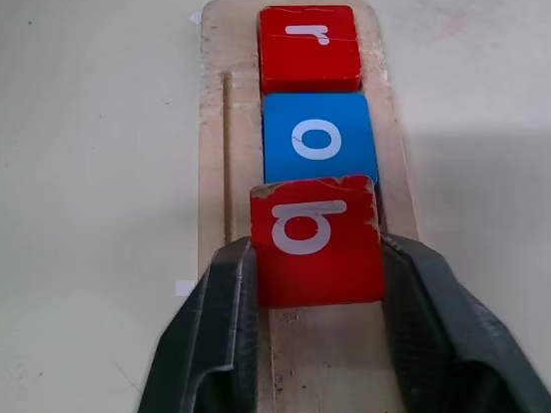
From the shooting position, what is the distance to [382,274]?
0.09 metres

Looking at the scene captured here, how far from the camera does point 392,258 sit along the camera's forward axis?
0.09m

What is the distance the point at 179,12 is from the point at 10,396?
0.424 feet

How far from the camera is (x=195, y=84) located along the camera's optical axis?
12.9 cm

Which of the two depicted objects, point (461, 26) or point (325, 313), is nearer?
point (325, 313)

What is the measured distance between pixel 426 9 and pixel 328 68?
0.05m

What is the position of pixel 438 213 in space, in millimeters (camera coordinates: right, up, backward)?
(48, -2, -115)

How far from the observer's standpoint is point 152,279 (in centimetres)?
10.7

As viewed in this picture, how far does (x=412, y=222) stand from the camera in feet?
0.37

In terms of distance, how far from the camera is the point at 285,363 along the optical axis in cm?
9.4

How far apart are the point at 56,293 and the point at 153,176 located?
0.137 ft

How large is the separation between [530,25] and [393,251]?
0.12 meters

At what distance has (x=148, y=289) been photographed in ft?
0.35

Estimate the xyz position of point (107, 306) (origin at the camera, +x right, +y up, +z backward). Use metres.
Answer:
(-0.045, -0.027, -0.104)

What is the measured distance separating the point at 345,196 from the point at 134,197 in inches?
2.43

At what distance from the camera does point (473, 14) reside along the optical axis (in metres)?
0.14

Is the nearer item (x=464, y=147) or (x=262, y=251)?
(x=262, y=251)

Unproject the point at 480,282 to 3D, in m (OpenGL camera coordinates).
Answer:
(0.057, -0.021, -0.107)

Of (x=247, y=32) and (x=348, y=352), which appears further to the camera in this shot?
(x=247, y=32)

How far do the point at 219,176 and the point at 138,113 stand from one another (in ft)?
0.12

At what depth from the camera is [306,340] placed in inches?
3.81
